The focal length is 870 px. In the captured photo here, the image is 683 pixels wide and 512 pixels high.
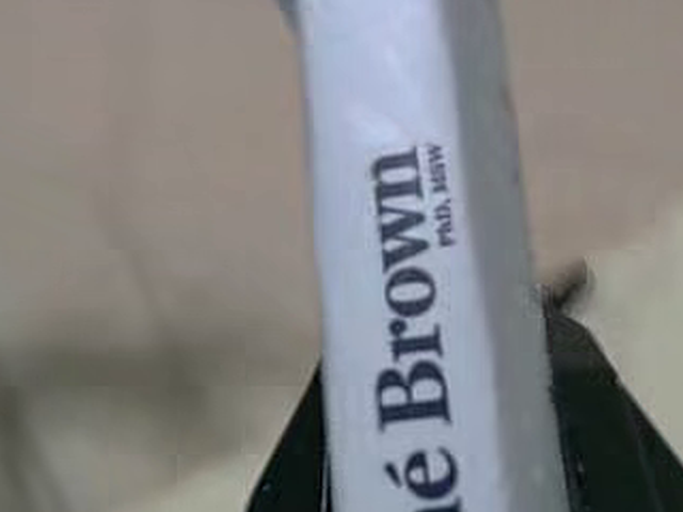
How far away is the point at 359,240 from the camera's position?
0.220 ft

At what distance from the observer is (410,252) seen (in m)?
0.07

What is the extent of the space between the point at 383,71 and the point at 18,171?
0.84 meters

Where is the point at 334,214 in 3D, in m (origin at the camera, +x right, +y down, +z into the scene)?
(-0.001, -0.003, 0.069)

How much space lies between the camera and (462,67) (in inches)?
2.58

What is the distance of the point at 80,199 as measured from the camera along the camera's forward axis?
0.82 meters

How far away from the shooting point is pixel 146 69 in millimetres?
924

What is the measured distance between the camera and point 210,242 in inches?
31.27

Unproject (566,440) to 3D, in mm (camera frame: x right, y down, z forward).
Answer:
(20, 16, 75)

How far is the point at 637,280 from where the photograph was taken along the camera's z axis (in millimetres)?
637

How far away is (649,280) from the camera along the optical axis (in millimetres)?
636

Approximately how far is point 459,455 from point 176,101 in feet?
2.83

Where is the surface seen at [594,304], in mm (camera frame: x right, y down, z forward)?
(185, 35, 623)

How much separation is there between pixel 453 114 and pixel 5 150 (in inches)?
34.19

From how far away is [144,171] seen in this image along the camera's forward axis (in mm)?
839
